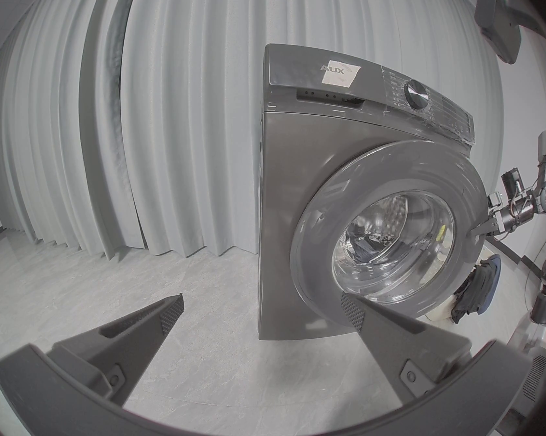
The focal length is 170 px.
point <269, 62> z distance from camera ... 203 millimetres.
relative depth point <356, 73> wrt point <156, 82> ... -314 millimetres.
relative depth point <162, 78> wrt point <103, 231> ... -171 millimetres.
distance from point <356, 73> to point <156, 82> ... 837 millimetres.
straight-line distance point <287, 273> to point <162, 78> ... 922 millimetres.
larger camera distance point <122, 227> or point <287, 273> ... Point <122, 227>.
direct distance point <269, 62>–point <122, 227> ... 1165 millimetres.
